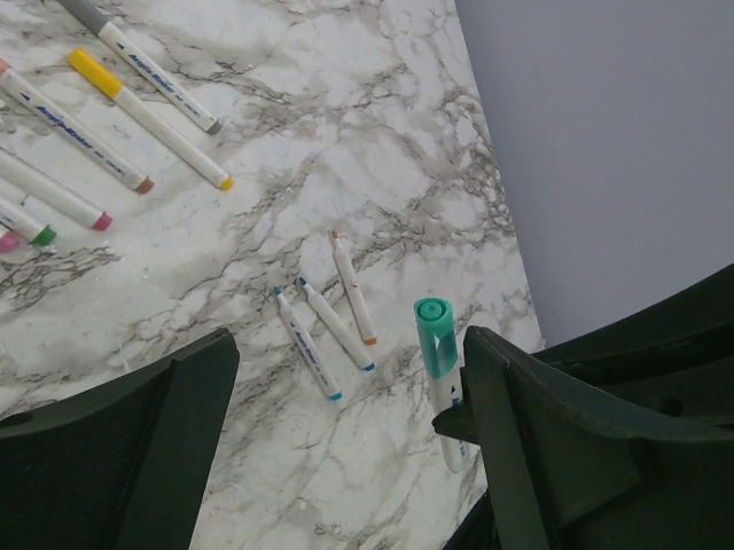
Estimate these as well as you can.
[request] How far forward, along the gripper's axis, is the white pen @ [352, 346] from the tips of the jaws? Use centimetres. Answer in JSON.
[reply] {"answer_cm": 13.4}
